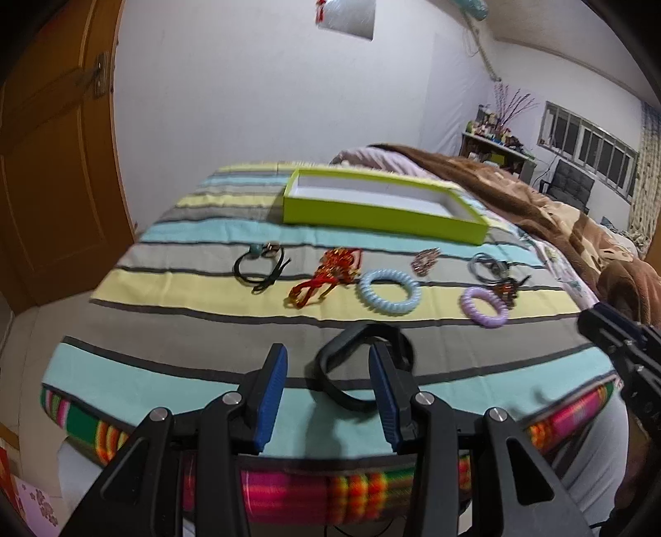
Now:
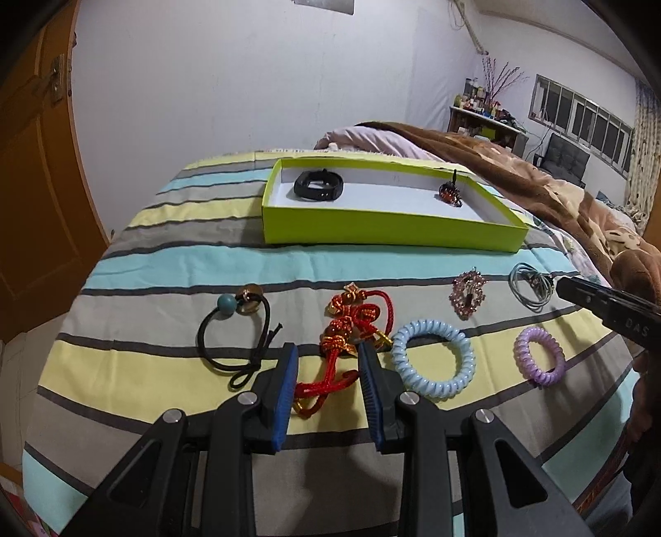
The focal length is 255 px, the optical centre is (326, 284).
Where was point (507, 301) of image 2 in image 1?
[462, 272]
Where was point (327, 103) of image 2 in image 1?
[345, 124]
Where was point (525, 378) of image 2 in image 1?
[466, 317]
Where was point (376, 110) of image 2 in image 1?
[391, 131]
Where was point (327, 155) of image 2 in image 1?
[336, 169]
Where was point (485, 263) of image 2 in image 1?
[448, 248]
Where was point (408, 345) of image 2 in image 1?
[373, 282]
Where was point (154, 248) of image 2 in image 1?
[201, 219]
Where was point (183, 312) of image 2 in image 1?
[223, 254]
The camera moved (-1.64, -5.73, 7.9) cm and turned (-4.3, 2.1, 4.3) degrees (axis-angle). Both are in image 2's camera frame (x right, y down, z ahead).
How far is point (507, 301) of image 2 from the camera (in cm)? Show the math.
Match in image 1: (462, 272)
Lens distortion: too large to triangulate
Depth by eye ~ 17.5 cm
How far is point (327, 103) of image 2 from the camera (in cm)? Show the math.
Match in image 1: (345, 124)
Lens distortion: too large to triangulate
Depth by eye ~ 118.4 cm
